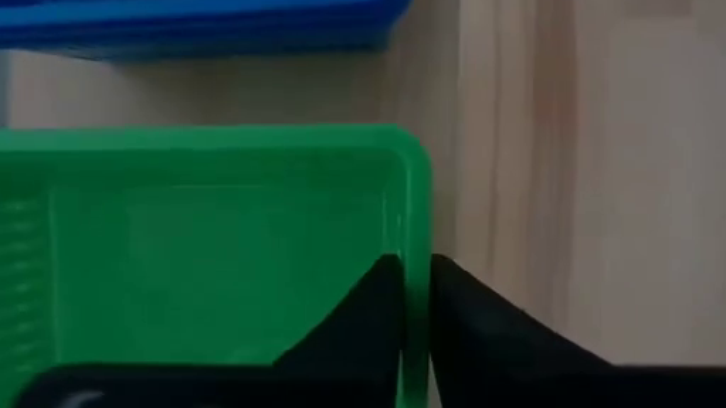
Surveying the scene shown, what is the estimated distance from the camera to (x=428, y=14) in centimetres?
16.0

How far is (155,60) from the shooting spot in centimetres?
18.1

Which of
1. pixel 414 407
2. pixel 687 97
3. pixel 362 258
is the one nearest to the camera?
pixel 414 407

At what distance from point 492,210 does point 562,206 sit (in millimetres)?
44

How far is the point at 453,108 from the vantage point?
0.523ft

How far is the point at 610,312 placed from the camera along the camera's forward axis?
0.931 feet

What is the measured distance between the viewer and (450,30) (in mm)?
159

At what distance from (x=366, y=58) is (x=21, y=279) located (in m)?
0.146

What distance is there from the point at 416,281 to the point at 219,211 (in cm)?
9.1

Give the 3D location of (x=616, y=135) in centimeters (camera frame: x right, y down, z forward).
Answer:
(15.9, -4.3, 28.1)

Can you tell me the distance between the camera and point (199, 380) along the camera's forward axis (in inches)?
1.35

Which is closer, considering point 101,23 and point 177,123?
point 101,23

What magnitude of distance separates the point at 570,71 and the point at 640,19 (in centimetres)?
5.2

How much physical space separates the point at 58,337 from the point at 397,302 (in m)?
0.154

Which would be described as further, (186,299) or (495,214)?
(495,214)

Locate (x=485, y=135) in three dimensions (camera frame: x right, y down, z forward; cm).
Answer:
(8.1, -4.5, 29.9)

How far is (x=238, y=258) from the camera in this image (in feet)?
0.531

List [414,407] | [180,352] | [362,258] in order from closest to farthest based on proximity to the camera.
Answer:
1. [414,407]
2. [362,258]
3. [180,352]

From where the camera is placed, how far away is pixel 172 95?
185mm

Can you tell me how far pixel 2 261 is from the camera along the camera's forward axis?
16.2 cm

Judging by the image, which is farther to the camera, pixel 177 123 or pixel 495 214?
pixel 495 214

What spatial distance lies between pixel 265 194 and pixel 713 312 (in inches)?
11.09

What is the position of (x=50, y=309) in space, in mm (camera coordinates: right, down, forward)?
(-116, 39, 174)
